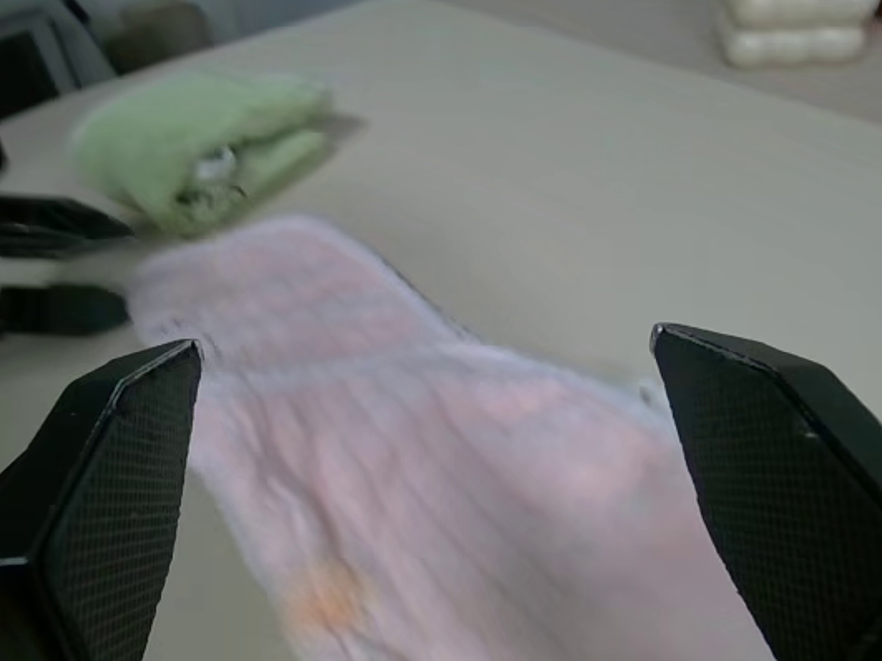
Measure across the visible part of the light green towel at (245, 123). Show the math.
Physical size ≈ 15.7 cm
Endpoints: (107, 192), (320, 86)
Size in pixels = √((320 - 107)² + (192 - 86)²) = 238 px
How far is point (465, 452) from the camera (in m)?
0.244
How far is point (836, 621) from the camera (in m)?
0.064
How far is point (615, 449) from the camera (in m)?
0.232
